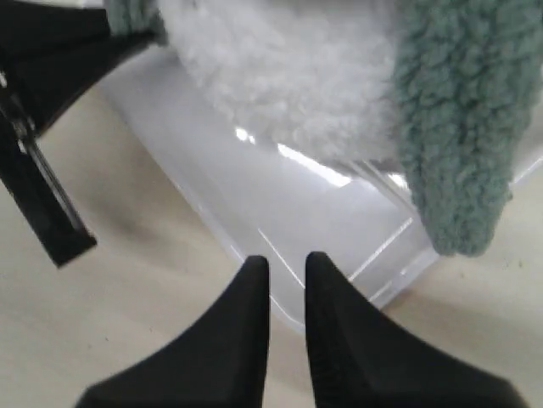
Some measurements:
In this picture, how far from the camera is the spot at pixel x=379, y=319?
Around 8.0 centimetres
How much farther away does the spot at pixel x=390, y=259 sit than the spot at pixel x=476, y=133?
Around 12.6 centimetres
What's the range from the camera to the spot at pixel x=355, y=180?
Around 23.1 centimetres
how far is it the spot at pixel x=390, y=259 to the spot at pixel x=355, y=180
Around 4.6 centimetres
Say the depth of the spot at pixel x=388, y=184.
Around 22.6 centimetres
